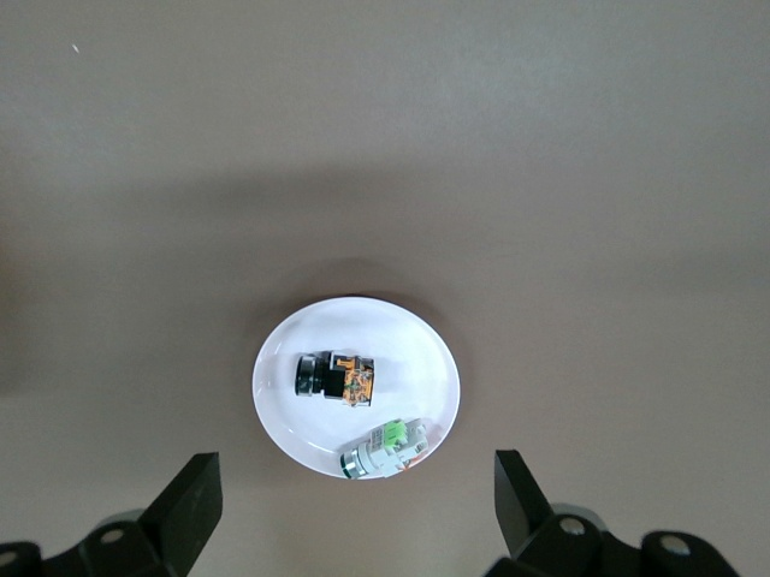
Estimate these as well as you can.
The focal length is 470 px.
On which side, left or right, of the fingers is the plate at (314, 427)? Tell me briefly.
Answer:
Looks like left.
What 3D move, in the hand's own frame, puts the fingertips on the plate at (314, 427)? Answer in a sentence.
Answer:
It's 2.2 inches left, 4.0 inches down and 10.6 inches forward.
